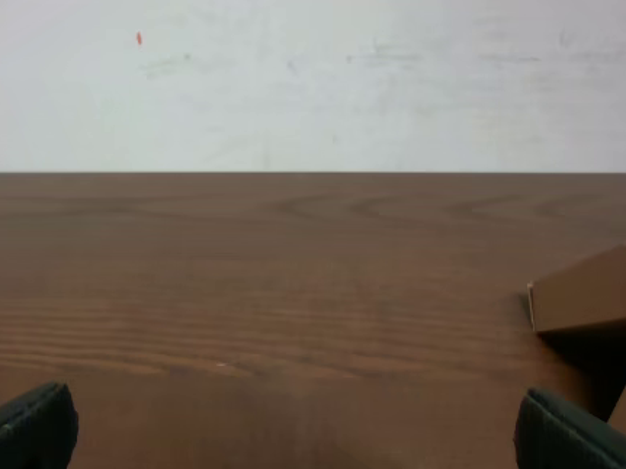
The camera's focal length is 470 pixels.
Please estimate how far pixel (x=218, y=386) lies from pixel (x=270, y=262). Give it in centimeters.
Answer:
~14.9 centimeters
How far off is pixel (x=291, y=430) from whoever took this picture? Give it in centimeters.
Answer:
~28.2 centimeters
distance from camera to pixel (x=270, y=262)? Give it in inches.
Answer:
~17.2 inches
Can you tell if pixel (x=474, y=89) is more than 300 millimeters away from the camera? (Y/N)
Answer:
Y
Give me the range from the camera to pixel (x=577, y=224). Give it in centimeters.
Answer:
~50.1 centimeters
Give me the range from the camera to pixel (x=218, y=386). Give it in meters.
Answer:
~0.310 meters
